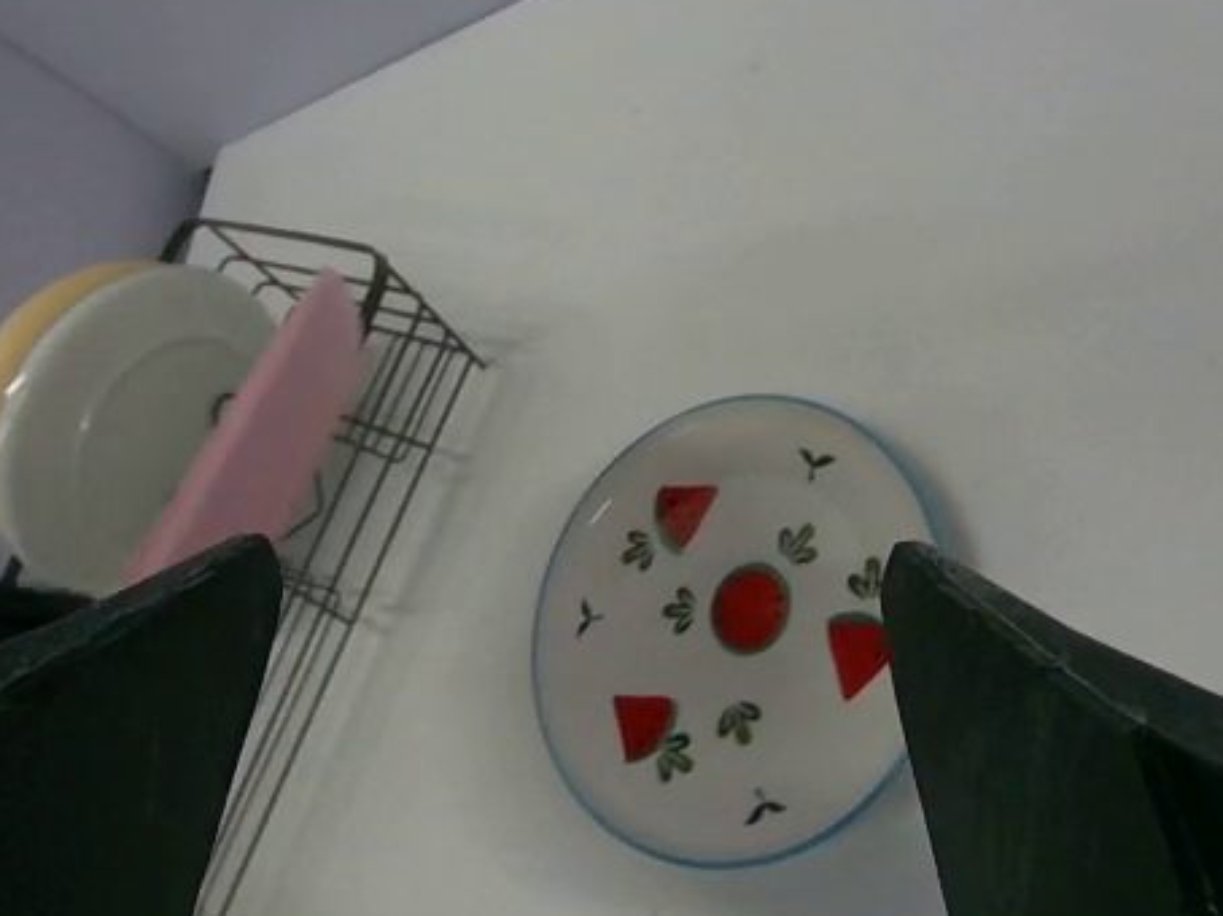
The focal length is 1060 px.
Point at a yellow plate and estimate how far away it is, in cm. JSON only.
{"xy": [9, 348], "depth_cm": 55.7}
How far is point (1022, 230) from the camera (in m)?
0.46
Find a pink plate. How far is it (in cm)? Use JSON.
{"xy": [249, 478], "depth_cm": 30.0}
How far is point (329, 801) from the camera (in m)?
0.58
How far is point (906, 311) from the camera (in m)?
0.48
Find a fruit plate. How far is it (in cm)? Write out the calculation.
Pixel: (715, 699)
Endpoints: (697, 866), (756, 396)
Span in pixels = √((756 − 697)² + (866 − 396)²) = 474 px
Real span ≈ 20.8 cm
Distance = focal length × real span ÷ span in pixels = 1060 × 20.8 ÷ 474 = 46.5 cm
